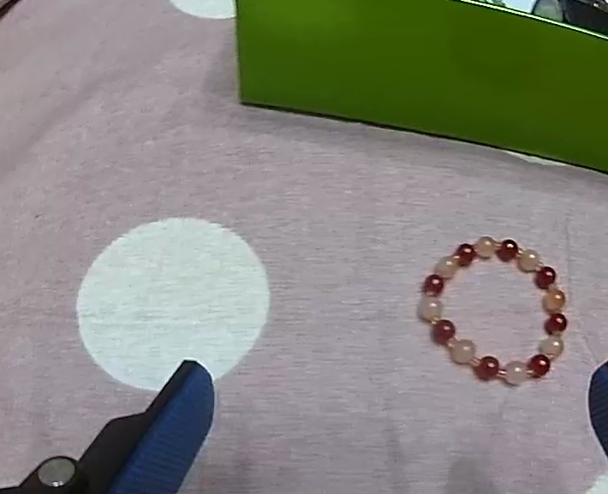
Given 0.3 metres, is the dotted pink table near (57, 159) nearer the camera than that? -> yes
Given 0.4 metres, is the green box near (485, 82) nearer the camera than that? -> yes
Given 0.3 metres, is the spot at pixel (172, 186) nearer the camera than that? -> yes
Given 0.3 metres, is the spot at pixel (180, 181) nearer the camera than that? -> yes
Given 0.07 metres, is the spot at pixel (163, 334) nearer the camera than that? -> no
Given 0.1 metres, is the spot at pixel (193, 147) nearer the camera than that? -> no
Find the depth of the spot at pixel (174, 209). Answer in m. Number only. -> 0.207
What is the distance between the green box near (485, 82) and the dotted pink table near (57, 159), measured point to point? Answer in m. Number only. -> 0.190
